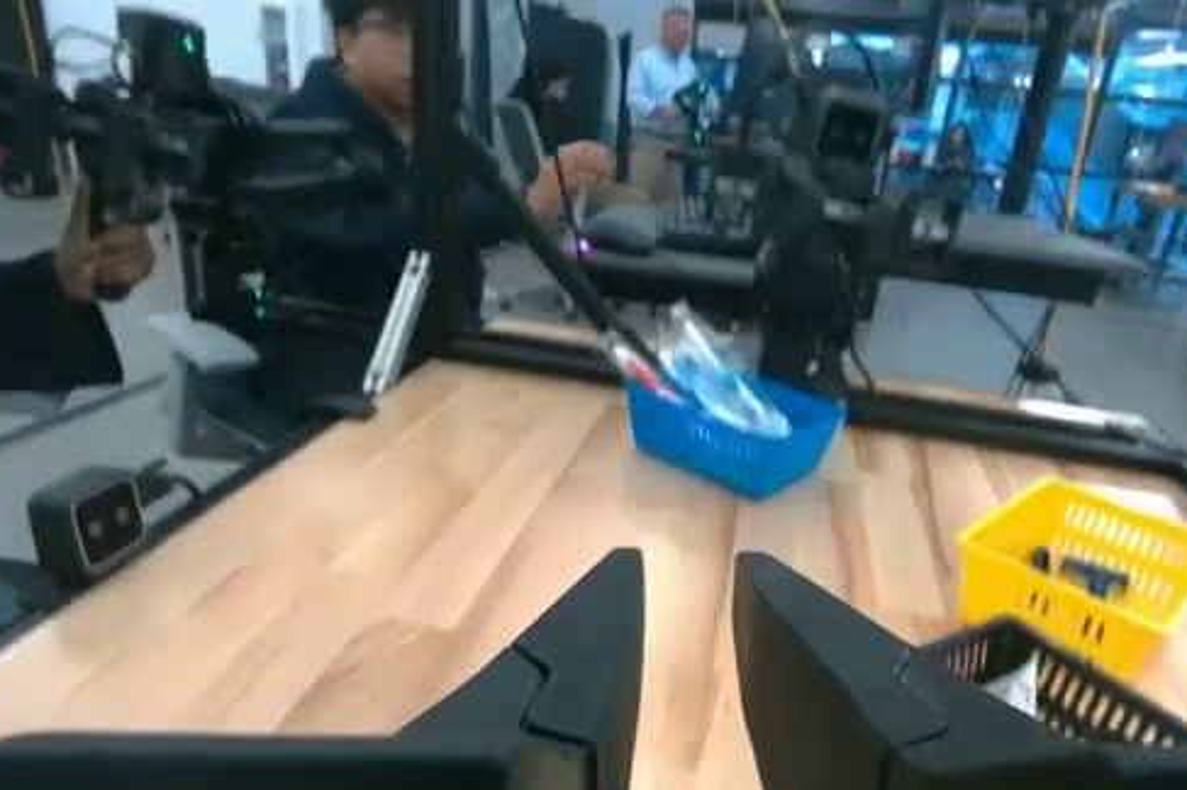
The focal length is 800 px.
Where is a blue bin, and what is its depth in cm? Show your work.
Position in the image: (737, 459)
Edges: (626, 394), (820, 461)
Size in the image = √((820 - 626)² + (461 - 394)²) = 205 px
True size ≈ 16.1 cm
Distance = focal length · true size / size in the image = 800 · 16.1 / 205 = 62.8 cm
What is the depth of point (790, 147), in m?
0.583
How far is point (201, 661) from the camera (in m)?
0.377
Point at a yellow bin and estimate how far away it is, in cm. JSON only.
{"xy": [1061, 520], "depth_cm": 54.2}
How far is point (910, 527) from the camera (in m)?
0.578
